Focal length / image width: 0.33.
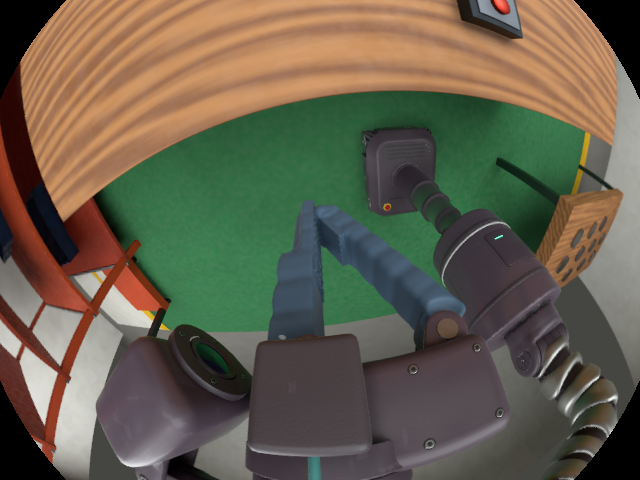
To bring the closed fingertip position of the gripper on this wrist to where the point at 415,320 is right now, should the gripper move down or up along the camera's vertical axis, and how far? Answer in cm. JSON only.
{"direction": "down", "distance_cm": 6.9}

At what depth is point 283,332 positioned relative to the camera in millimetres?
89

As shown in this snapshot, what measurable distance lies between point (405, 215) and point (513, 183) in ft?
3.80

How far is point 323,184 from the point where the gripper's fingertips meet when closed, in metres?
1.13

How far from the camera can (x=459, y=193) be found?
134.0cm

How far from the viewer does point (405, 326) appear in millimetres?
2543

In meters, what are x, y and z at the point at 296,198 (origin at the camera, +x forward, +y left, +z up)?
(1.338, 0.152, 0.268)

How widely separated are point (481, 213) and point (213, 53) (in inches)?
28.70

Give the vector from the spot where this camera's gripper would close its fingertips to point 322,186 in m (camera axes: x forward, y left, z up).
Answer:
(1.093, -0.018, 0.312)

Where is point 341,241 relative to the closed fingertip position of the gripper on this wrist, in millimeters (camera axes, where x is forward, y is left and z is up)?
(-54, -18, -25)

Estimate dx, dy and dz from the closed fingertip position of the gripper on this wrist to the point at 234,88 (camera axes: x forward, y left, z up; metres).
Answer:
(0.040, 0.127, 0.205)

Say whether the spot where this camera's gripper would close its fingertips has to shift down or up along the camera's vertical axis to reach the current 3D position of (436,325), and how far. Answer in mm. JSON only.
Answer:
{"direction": "down", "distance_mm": 64}

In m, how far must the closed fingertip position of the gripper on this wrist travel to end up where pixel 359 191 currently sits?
1.19

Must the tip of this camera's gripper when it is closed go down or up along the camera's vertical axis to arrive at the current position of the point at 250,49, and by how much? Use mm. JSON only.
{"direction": "up", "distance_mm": 254}

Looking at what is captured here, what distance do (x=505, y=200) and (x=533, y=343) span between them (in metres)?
1.78

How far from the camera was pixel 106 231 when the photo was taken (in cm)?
109.0

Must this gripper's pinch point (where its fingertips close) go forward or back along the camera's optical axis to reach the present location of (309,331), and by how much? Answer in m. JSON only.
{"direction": "back", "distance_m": 0.115}

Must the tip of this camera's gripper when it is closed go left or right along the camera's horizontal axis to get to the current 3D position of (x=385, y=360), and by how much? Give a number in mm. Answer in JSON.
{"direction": "right", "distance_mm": 27}

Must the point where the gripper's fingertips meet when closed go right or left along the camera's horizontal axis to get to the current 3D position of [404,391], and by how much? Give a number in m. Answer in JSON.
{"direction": "right", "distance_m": 0.031}

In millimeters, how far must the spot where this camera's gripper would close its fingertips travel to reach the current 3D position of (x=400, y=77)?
262
